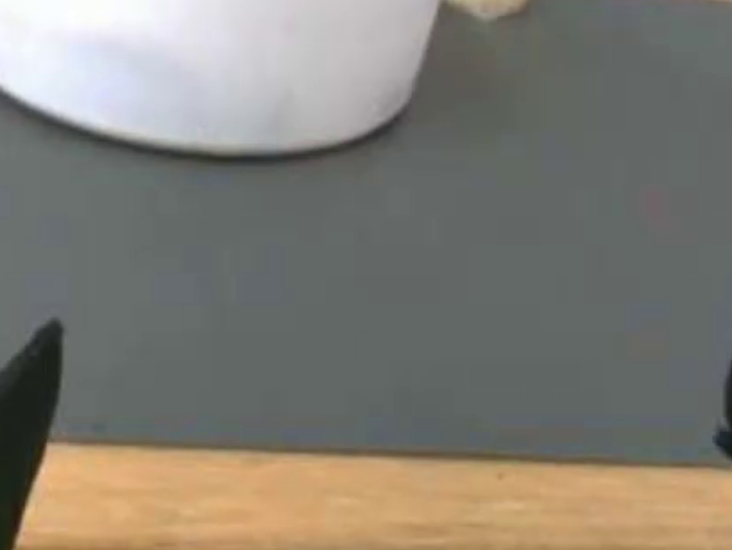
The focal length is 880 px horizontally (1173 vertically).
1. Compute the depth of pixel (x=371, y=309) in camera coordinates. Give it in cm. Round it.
26 cm.
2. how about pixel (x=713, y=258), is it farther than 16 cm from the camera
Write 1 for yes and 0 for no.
1
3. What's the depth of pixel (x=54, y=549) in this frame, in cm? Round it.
18 cm.
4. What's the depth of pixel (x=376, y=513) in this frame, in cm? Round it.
21 cm.
